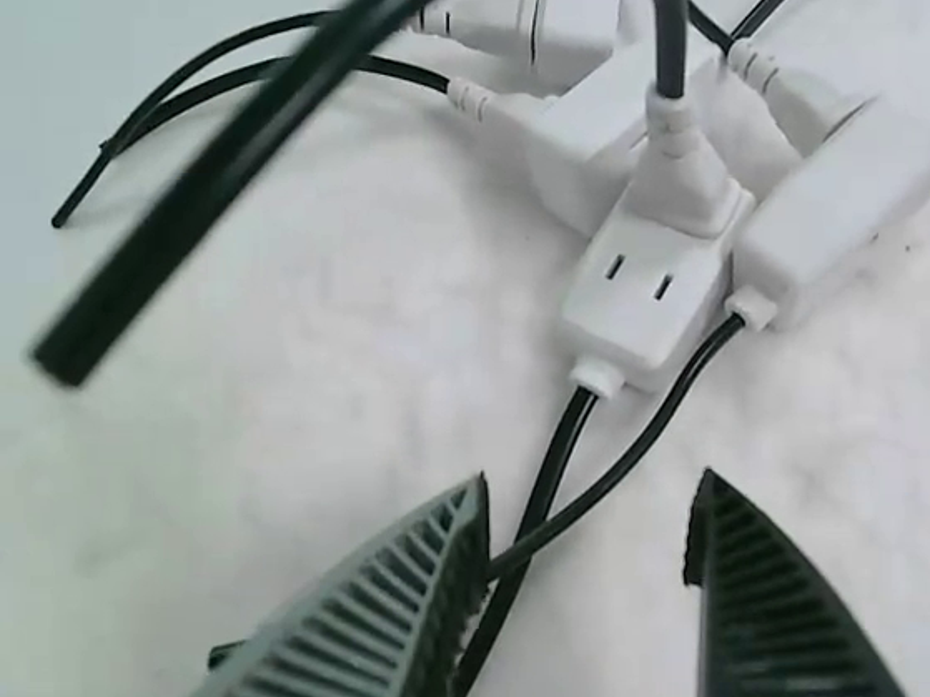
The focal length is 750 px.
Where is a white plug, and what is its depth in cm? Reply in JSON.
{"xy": [819, 228], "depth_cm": 14.1}
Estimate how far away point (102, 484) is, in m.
0.169
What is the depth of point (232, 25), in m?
0.222
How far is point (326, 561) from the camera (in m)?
0.154
